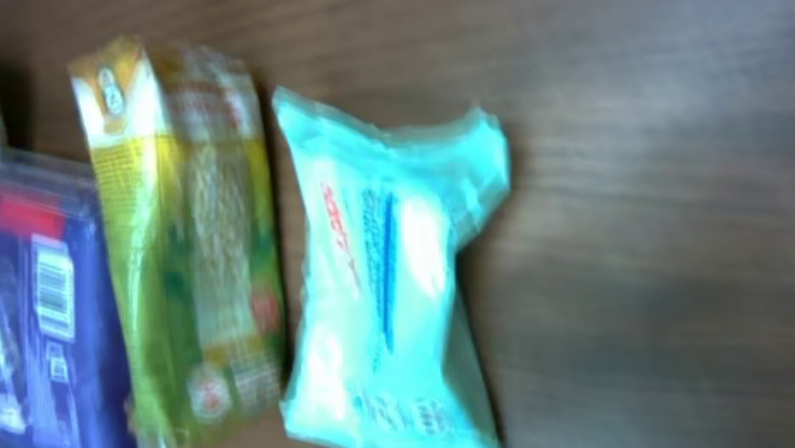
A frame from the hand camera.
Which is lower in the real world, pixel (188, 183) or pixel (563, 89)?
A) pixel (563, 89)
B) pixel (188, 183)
A)

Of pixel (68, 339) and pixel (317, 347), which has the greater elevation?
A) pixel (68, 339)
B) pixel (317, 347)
A)

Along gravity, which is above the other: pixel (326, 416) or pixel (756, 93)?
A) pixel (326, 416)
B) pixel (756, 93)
A)

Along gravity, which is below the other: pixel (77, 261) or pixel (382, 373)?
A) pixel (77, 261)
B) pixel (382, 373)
B)

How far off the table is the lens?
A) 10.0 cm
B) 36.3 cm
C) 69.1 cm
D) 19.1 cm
D)

